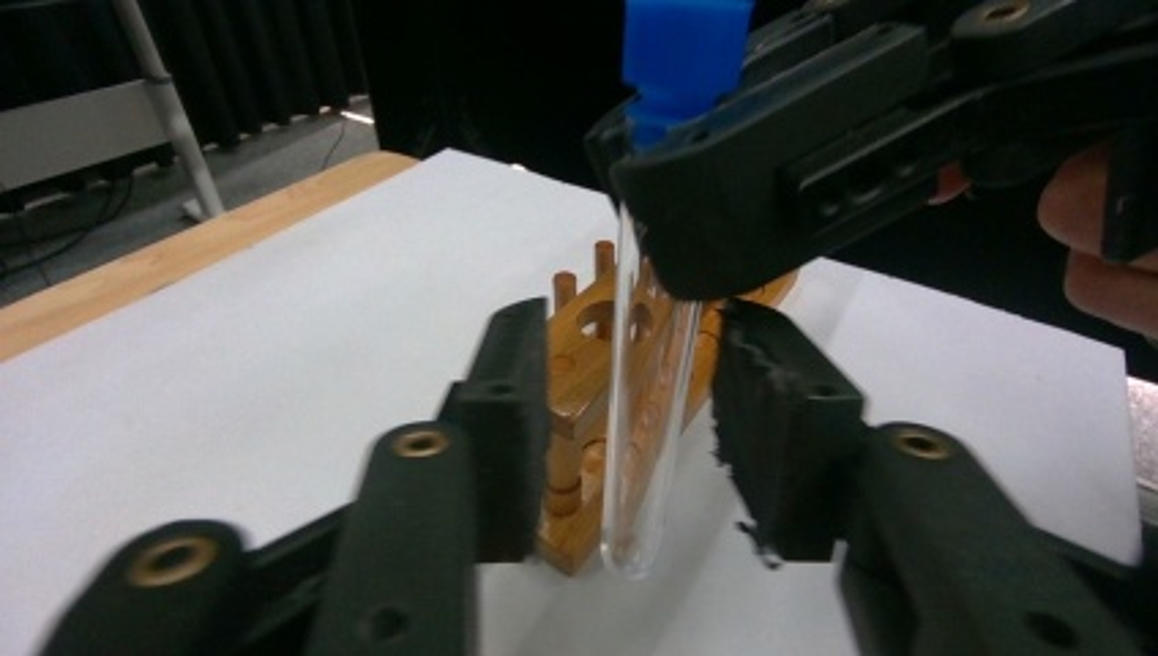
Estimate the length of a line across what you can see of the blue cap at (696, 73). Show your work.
Real size ~ 1.6 cm
Edge pixels: (624, 73), (738, 73)
Size in pixels = 738 - 624 = 114 px
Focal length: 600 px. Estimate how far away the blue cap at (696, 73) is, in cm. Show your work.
Depth = focal length * real size / size in pixels = 600 * 1.6 / 114 = 8.4 cm
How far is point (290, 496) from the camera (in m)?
0.249
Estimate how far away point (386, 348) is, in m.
0.322
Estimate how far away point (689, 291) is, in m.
0.087
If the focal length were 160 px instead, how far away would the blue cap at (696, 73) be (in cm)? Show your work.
Depth = focal length * real size / size in pixels = 160 * 1.6 / 114 = 2.2 cm
